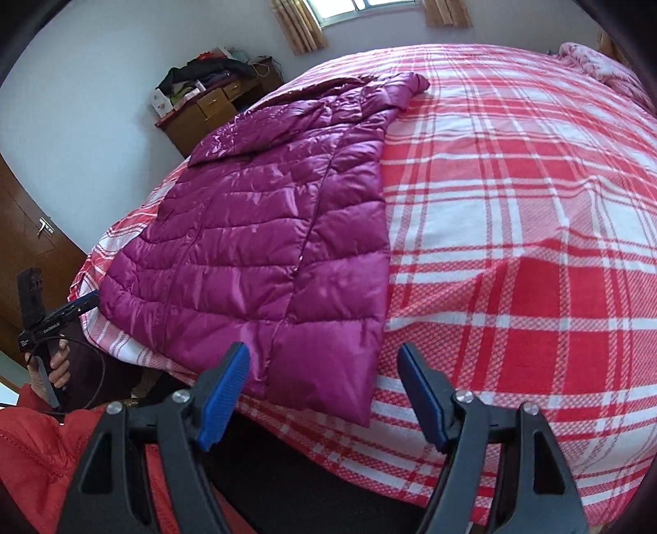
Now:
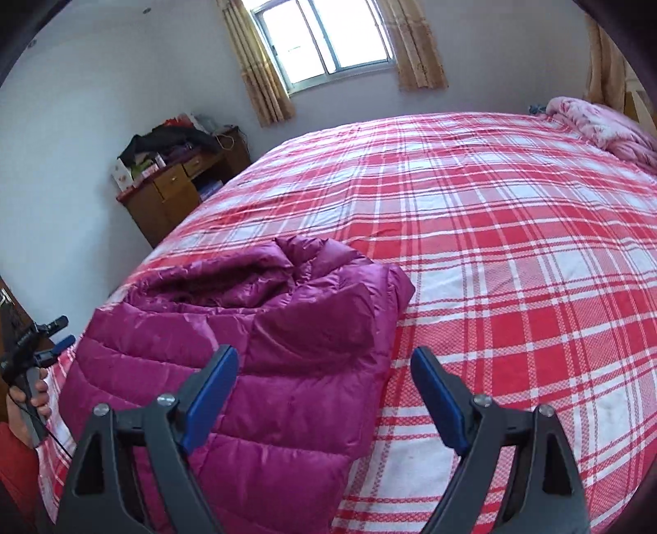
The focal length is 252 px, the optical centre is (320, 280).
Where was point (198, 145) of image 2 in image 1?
[235, 72]
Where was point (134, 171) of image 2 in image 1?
[173, 99]
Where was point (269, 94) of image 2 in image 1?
[302, 27]
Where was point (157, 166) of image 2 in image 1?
[198, 90]
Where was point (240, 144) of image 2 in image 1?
[274, 72]
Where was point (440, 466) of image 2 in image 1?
[462, 123]
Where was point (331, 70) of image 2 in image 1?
[361, 7]
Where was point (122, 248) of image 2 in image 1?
[162, 169]
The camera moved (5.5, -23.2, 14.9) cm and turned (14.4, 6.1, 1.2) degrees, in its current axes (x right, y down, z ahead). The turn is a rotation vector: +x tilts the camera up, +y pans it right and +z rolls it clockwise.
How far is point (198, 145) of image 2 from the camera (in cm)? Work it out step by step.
Match in image 1: (235, 72)
Lens distortion: too large to triangulate
Depth ≈ 162.3 cm
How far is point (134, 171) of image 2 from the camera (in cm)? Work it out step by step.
Match in image 1: (173, 99)
Lens distortion: too large to triangulate
Depth ≈ 140.0 cm
